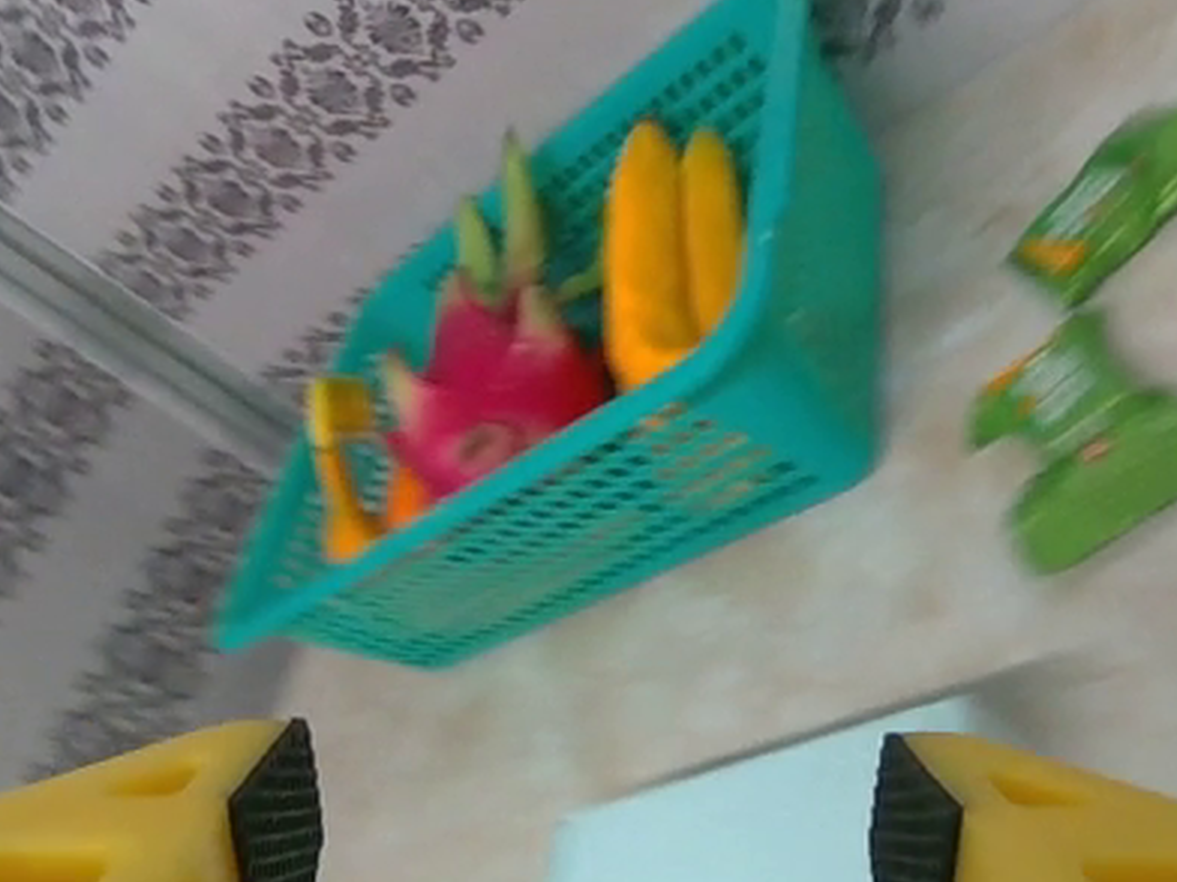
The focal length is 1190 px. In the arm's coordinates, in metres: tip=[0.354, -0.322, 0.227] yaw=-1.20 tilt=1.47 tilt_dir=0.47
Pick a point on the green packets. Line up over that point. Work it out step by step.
Green packets: pixel (1112, 445)
Where the gripper would land: below the picture
Offset right in the picture ≈ 0.021 m
Offset up in the picture ≈ 0.212 m
Picture right, in the arm's axes = (cos(yaw), sin(yaw)) = (cos(-1.20), sin(-1.20)) = (0.362, -0.932)
Picture up, in the arm's axes = (-sin(yaw), cos(yaw)) = (0.932, 0.362)
Move = offset right × picture right + offset up × picture up = 0.021 × (0.362, -0.932) + 0.212 × (0.932, 0.362) = (0.205, 0.057) m
New position = tip + move = (0.354, -0.322) + (0.205, 0.057) = (0.559, -0.265) m
Length of the move = √(0.205² + 0.057²) = 0.213 m
Lined up before moving (within 0.02 m)? 0.213 ≥ 0.02, so no
